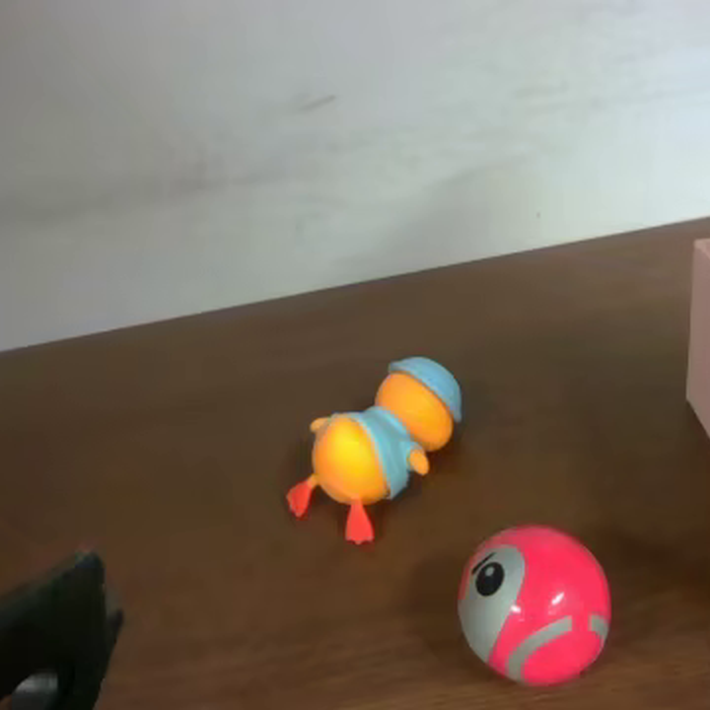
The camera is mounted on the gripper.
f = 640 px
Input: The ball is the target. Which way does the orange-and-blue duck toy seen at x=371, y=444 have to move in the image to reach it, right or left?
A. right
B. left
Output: A. right
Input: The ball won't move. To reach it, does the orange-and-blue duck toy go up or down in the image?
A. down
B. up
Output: A. down
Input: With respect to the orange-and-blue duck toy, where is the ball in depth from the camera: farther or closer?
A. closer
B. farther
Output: A. closer
